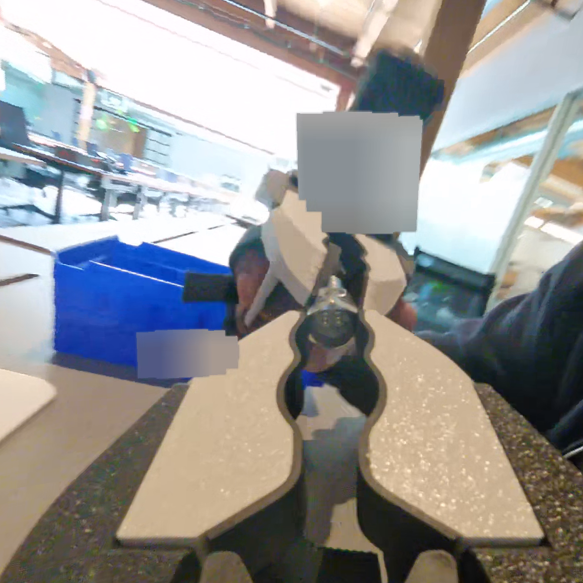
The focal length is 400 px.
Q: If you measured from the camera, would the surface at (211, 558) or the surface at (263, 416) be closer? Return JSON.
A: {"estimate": "surface at (211, 558)"}
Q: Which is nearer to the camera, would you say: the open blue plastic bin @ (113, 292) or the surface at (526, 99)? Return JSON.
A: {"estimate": "open blue plastic bin @ (113, 292)"}
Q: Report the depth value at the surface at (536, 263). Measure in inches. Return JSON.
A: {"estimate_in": 138.3}
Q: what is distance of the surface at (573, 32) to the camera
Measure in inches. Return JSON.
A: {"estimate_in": 123.3}
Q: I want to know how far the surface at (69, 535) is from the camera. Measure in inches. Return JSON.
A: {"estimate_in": 2.4}
